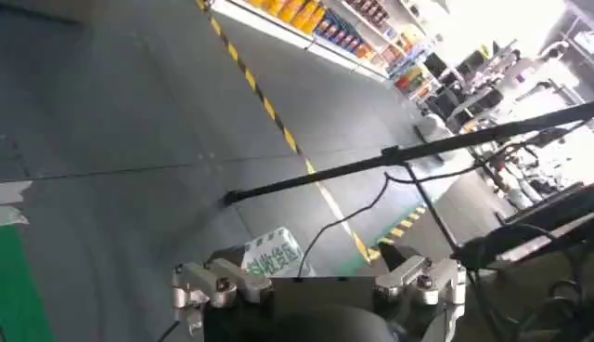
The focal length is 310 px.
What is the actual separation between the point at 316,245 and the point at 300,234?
71mm

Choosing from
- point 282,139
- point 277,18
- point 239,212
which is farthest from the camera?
point 277,18

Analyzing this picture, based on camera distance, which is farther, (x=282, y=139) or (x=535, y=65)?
(x=535, y=65)

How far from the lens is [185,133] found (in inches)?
37.26

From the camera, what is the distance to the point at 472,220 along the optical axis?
2912 millimetres

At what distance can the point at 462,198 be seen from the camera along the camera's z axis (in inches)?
126.14

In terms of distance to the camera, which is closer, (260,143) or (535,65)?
(260,143)

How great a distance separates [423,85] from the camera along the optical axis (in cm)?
455.5

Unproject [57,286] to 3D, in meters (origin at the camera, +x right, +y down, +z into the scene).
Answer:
(-0.404, 0.181, 0.504)

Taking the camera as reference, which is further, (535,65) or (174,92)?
(535,65)

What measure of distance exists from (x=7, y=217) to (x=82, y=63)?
498 mm

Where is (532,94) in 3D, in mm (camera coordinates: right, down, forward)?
(2304, -820, 3023)

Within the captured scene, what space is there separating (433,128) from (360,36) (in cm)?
131.6

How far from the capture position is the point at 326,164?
1.507 meters

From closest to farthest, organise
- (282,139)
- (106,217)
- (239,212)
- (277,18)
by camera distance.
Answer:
(106,217) → (239,212) → (282,139) → (277,18)

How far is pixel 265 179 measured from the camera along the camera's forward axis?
1086mm

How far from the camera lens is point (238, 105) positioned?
4.150 feet

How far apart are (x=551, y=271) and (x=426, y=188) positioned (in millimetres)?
2043

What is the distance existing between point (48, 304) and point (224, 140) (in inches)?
26.56

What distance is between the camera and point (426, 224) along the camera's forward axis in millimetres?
1943

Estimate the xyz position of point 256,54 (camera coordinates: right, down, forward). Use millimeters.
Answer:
(-253, -703, 1762)

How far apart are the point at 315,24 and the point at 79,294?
7.593 ft

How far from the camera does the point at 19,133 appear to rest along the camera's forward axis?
60.8 cm
